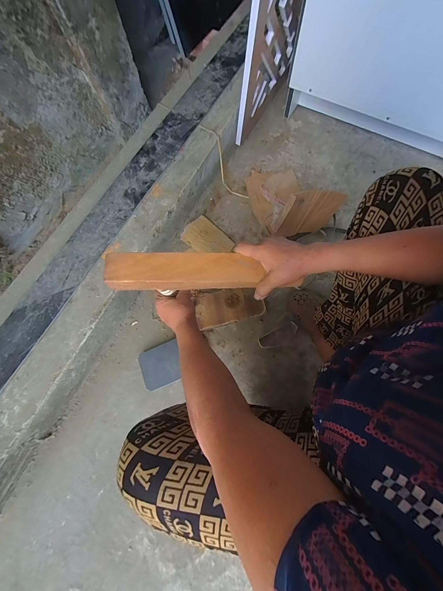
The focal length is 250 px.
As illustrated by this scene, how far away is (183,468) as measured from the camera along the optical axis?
27.5cm

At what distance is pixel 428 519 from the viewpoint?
119 millimetres

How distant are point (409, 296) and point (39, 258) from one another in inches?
30.41

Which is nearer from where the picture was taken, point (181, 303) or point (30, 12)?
point (181, 303)

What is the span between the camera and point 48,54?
0.686 m

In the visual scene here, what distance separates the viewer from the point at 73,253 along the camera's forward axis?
0.600 metres

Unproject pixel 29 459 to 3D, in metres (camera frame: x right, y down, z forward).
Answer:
(-0.465, 0.395, 0.595)

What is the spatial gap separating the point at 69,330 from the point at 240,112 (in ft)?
2.437

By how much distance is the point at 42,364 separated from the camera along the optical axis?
54.0cm

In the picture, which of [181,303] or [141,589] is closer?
[181,303]

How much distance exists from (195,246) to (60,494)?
69.4 cm

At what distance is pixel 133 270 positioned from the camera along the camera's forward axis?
0.391 metres

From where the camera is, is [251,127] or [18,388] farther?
[251,127]

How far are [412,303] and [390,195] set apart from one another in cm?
16.4

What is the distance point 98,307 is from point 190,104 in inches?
25.02

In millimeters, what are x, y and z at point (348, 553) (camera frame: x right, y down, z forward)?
(61, 125, 119)

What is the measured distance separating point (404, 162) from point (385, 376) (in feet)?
2.966

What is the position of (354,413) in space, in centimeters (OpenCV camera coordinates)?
(10.4, 9.3, 19.3)

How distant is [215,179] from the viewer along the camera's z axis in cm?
78.4

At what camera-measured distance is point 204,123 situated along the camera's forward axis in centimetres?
70.7

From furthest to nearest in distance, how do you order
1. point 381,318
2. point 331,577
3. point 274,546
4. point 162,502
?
point 381,318 > point 162,502 > point 274,546 > point 331,577

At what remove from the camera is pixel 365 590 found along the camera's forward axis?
0.343 feet

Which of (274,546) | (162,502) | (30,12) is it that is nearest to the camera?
(274,546)
